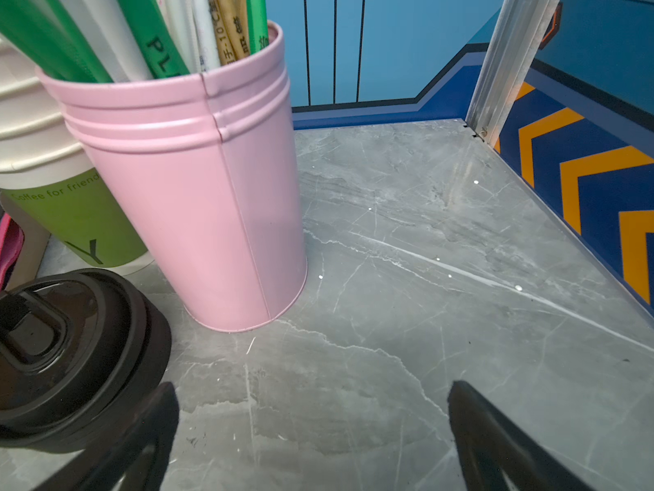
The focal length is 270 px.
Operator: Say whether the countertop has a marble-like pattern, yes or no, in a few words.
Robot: Yes, it does.
Operator: Estimate, in the real 3D scene, the distance from the spot at <190, 169> to the black lid located at <57, 361>. Reply in plain English.
Robot: The distance is about 4.9 inches.
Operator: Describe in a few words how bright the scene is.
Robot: Well lit.
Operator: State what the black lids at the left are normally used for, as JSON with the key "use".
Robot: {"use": "covering cups of drink to prevent spills"}
Operator: Estimate the distance between the camera and the spot at <598, 340>. Reply in plain English.
Robot: About 7.9 inches.
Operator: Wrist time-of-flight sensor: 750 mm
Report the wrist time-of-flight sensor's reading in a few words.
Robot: 750 mm
